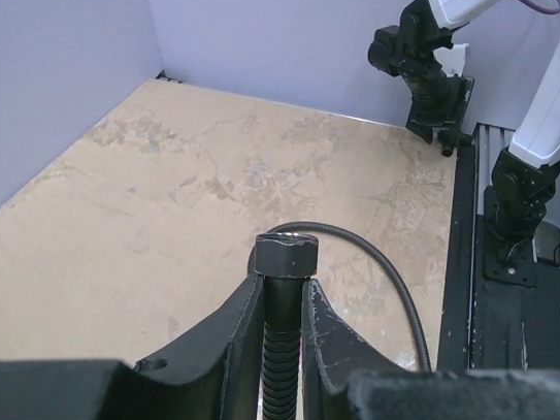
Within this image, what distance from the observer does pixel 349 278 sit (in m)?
0.56

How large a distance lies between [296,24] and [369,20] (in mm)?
148

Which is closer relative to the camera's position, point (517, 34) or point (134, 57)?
point (517, 34)

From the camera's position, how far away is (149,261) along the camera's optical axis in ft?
1.94

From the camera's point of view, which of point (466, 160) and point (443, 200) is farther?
point (466, 160)

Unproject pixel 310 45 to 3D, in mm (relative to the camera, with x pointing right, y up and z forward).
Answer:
(64, 334, 824)

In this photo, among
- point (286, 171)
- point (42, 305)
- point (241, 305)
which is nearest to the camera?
point (241, 305)

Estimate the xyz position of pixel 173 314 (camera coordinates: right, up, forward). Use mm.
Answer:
(-139, -137, 531)

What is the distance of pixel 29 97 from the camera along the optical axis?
0.69 metres

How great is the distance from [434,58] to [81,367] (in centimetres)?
65.3

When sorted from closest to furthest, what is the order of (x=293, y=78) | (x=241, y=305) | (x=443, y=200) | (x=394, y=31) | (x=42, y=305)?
(x=241, y=305) → (x=42, y=305) → (x=394, y=31) → (x=443, y=200) → (x=293, y=78)

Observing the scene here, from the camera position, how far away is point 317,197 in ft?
2.22

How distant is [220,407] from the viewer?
6.2 cm

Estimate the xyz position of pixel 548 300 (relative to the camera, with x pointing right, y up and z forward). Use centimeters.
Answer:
(36.6, -12.4, 52.0)

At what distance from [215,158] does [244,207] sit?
0.14 meters

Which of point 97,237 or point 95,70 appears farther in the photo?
point 95,70

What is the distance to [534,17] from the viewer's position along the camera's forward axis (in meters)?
0.65

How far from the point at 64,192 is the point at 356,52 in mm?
596

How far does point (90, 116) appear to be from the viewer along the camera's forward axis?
822 millimetres

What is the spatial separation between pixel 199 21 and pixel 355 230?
588 mm

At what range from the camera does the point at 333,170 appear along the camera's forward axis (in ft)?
2.38

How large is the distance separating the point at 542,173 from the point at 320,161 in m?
0.36

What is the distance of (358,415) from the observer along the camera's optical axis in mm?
31
